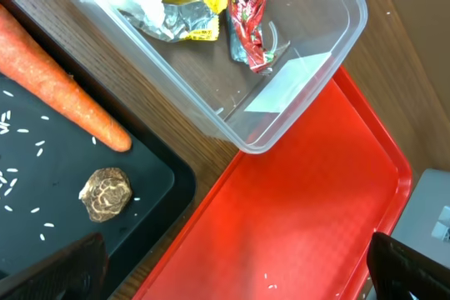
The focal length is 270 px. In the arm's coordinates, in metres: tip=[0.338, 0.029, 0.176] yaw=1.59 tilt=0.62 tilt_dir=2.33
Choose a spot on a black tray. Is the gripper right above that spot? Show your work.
Black tray: pixel (143, 162)
Where the gripper would land: (148, 175)
Gap right in the picture ≈ -0.004 m
Gap up in the picture ≈ 0.012 m
Picture right, in the arm's axes = (cos(yaw), sin(yaw)) = (cos(1.59), sin(1.59)) = (-0.019, 1.000)
Picture up, in the arm's axes = (-sin(yaw), cos(yaw)) = (-1.000, -0.019)
Move = gap right × picture right + gap up × picture up = -0.004 × (-0.019, 1.000) + 0.012 × (-1.000, -0.019) = (-0.012, -0.004) m
New position = tip + move = (0.338, 0.029) + (-0.012, -0.004) = (0.326, 0.025) m
Length of the move = √((-0.012)² + (-0.004)²) = 0.013 m
Lined up (within 0.02 m)? 0.013 < 0.02, so yes
